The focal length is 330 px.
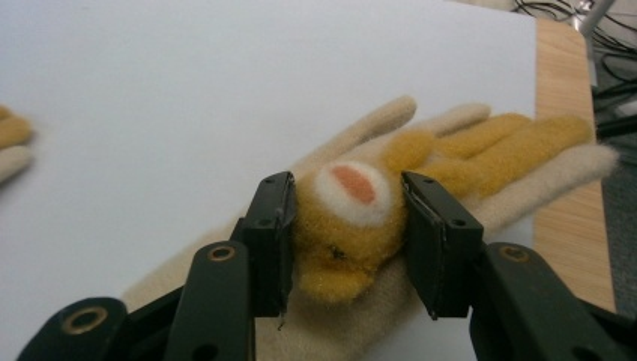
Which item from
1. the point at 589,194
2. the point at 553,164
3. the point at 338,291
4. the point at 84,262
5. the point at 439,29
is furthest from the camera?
the point at 439,29

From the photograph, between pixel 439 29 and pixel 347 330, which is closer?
pixel 347 330

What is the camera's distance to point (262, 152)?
0.617 feet

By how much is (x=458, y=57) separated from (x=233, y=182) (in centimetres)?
19.2

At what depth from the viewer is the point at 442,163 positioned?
121 mm

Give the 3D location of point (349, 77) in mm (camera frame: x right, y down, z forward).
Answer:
(22, -72, 228)

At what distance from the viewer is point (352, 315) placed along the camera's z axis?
91mm

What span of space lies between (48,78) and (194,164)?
13.8cm

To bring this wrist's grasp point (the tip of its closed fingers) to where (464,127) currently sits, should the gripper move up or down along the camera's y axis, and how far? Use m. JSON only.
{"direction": "up", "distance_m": 0.033}

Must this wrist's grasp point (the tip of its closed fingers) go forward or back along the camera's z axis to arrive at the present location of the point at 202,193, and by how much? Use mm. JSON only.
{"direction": "forward", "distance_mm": 60}

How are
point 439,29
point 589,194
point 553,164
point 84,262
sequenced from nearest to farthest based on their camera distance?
1. point 553,164
2. point 84,262
3. point 589,194
4. point 439,29

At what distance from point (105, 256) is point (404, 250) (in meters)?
0.138

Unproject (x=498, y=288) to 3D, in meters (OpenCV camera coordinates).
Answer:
(0.034, 0.020, 0.061)

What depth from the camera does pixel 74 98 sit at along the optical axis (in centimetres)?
21.3

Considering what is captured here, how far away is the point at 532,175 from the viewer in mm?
118

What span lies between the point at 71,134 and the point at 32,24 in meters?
0.142

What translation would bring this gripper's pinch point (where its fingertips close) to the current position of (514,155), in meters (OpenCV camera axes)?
(0.065, -0.016, 0.010)

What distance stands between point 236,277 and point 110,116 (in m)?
0.192

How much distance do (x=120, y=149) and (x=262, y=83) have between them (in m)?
0.097

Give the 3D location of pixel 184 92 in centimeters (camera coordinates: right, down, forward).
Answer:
(-8.9, -5.8, 21.7)

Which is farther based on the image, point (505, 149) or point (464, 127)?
point (464, 127)

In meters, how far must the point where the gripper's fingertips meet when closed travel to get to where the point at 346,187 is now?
0.018

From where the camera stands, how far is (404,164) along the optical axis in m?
0.118

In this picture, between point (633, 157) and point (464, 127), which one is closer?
point (464, 127)

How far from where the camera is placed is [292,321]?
93 millimetres

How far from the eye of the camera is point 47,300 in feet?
0.463

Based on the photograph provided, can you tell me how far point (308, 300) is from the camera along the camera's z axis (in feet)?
0.300
